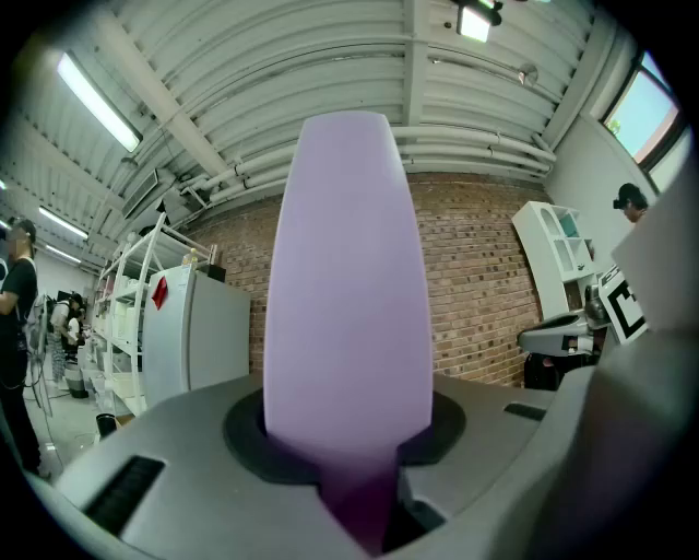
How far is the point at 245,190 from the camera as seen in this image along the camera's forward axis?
4.481 ft

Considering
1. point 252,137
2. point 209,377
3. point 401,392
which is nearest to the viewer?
point 401,392

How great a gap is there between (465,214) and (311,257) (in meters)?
1.638

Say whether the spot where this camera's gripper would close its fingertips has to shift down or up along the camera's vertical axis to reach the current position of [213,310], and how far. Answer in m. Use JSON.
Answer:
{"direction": "down", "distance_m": 0.124}

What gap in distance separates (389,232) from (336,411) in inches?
3.59

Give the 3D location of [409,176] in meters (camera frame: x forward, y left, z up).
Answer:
(1.412, -0.595, 1.010)

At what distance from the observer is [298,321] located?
0.073 metres

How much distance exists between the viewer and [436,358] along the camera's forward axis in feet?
3.060

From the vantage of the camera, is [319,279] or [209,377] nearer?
[319,279]

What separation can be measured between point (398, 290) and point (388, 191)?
0.060m

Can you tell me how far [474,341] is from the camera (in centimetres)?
92.2

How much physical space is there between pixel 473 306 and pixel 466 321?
11.7 cm

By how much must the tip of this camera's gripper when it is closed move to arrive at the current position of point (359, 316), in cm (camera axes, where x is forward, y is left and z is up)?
(-3.7, 0.3, 3.7)

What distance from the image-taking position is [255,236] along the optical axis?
1.414 meters

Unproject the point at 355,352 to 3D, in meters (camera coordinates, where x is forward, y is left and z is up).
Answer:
(0.069, -0.003, -0.032)

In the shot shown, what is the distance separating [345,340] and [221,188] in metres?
2.137

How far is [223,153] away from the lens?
125.4 centimetres

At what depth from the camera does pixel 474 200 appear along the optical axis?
49.16 inches

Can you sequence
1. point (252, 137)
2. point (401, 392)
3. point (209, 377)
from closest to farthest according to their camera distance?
point (401, 392)
point (209, 377)
point (252, 137)

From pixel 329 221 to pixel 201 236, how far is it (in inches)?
92.82

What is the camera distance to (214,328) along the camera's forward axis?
30.53 inches

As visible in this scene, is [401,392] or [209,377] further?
[209,377]

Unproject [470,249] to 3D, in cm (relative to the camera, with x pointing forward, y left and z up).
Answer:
(111.5, -95.9, 23.2)

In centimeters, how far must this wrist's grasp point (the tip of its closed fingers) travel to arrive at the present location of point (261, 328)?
126.6

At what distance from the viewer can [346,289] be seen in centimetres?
7.6

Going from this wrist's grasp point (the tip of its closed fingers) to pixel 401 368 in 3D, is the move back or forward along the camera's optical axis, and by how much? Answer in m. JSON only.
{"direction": "back", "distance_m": 0.043}
